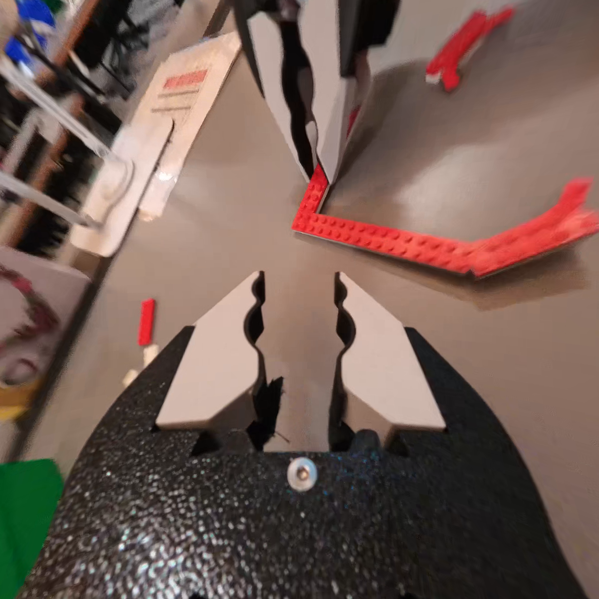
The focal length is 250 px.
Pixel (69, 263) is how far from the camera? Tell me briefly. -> Pixel (69, 263) sits 16.0 inches from the camera.
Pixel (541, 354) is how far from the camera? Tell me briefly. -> Pixel (541, 354) sits 4.8 inches from the camera.
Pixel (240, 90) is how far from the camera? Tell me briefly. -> Pixel (240, 90) sits 12.3 inches from the camera.
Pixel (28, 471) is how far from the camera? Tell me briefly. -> Pixel (28, 471) sits 9.9 inches from the camera.
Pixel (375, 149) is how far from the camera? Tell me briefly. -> Pixel (375, 149) sits 7.8 inches from the camera.
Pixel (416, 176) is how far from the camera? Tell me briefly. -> Pixel (416, 176) sits 6.9 inches from the camera.
